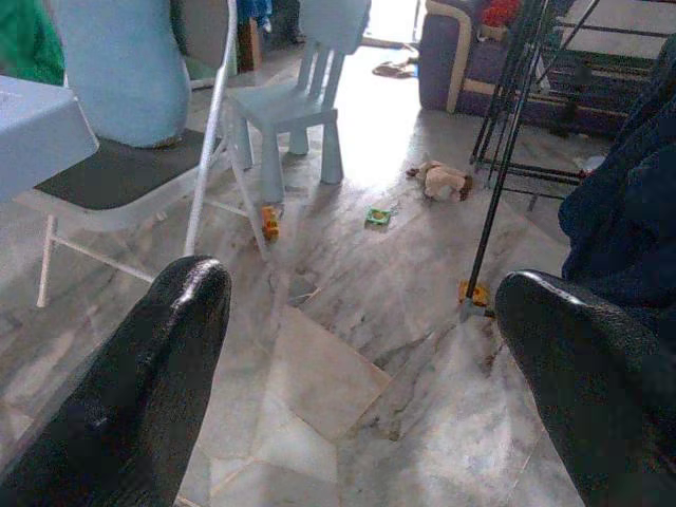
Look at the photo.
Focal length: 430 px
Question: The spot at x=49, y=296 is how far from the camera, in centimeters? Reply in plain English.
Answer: From the viewpoint of this photo, the spot at x=49, y=296 is 107.5 cm away.

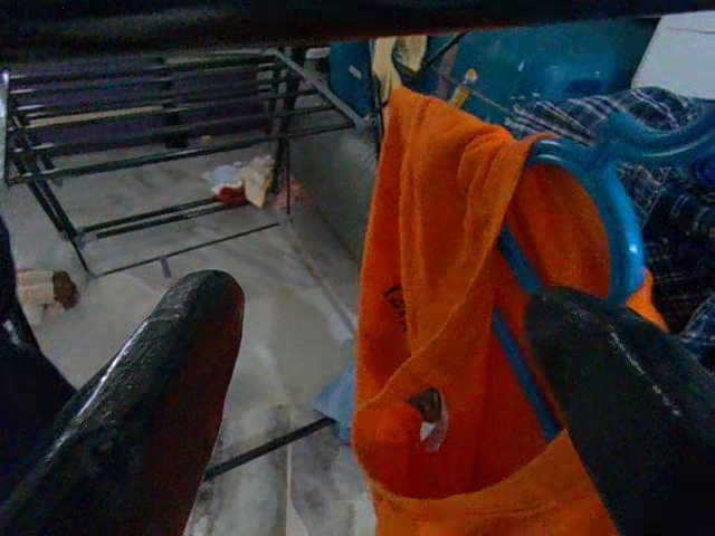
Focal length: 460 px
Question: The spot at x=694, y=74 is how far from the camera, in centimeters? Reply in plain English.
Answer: From the viewpoint of this photo, the spot at x=694, y=74 is 50.3 cm away.

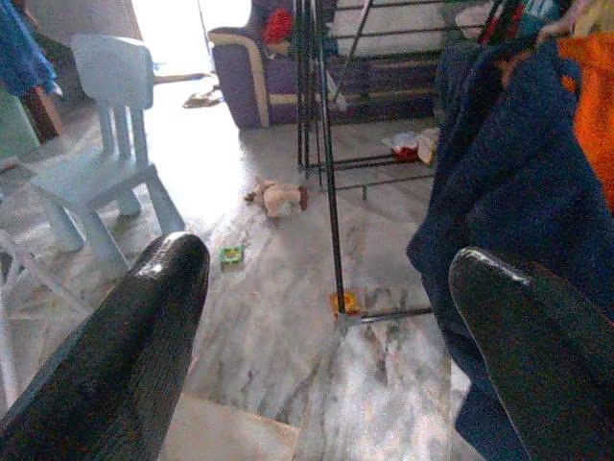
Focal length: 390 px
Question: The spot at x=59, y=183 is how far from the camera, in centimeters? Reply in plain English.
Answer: From the viewpoint of this photo, the spot at x=59, y=183 is 108.0 cm away.

